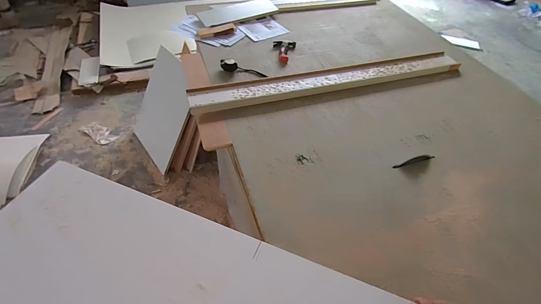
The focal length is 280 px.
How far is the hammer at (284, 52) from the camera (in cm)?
124.4
